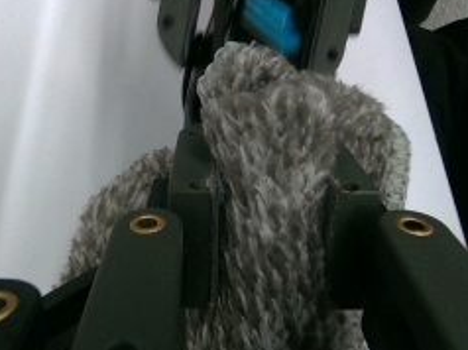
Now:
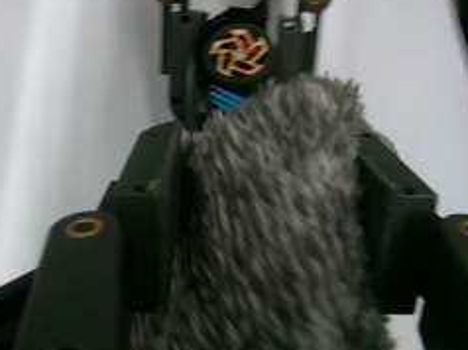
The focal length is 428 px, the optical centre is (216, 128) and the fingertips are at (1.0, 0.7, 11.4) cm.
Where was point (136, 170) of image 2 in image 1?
[186, 167]
